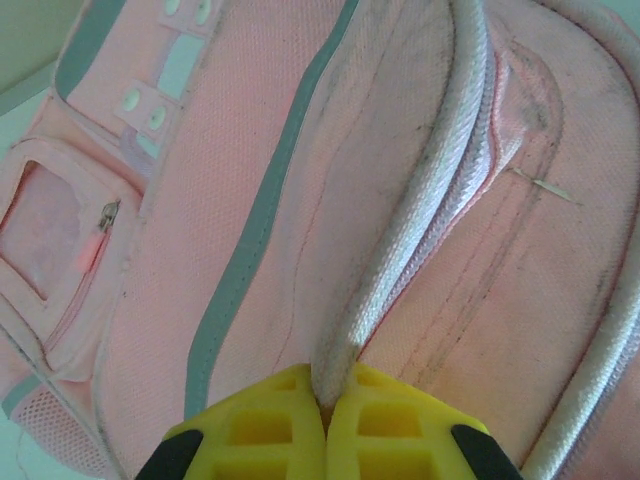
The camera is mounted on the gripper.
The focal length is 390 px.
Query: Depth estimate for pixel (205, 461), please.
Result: Approximately 5.6 cm.
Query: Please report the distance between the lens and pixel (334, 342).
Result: Approximately 8.1 cm.
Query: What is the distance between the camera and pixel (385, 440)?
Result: Approximately 6.0 cm.
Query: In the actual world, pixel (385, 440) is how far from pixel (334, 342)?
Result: Approximately 2.4 cm.
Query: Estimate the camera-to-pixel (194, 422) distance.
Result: Approximately 6.6 cm.
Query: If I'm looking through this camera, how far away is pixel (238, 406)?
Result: Approximately 7.1 cm.
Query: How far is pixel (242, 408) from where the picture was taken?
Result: Approximately 7.1 cm.
